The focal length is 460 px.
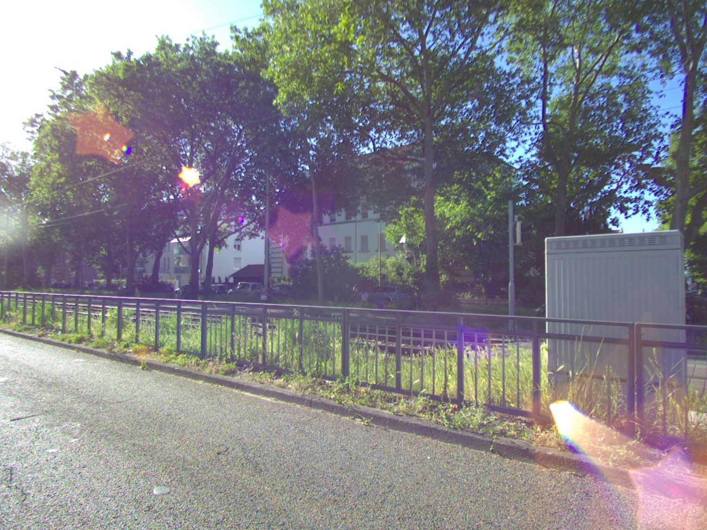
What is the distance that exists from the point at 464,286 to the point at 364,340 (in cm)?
3234

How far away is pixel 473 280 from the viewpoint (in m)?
43.0

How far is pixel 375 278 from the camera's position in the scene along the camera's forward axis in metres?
49.3

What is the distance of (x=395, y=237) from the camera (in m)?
44.2

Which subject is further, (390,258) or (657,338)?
(390,258)

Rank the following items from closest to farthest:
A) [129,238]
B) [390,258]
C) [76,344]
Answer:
[76,344]
[129,238]
[390,258]

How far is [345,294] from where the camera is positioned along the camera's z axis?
2973cm

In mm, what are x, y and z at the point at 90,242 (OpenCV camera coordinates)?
(-28298, -2313, 47766)

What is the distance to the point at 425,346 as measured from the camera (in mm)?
11445

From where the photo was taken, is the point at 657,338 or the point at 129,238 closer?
the point at 657,338

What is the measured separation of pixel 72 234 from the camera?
47776 mm

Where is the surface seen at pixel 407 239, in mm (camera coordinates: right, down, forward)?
(5200, -2432, 45415)

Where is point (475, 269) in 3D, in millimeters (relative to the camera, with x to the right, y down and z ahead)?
(10045, 363, 38845)

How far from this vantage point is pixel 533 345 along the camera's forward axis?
10.4 meters

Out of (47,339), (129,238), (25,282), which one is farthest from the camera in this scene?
(25,282)

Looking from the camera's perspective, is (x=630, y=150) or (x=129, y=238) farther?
(x=129, y=238)

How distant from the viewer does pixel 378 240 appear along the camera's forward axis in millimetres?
49449

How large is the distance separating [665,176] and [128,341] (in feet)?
76.2

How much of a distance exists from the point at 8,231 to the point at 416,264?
60205mm

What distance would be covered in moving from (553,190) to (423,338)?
16079mm

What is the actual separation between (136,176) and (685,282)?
30746 millimetres

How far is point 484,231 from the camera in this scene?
37.2m

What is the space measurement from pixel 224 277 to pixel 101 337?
62525mm
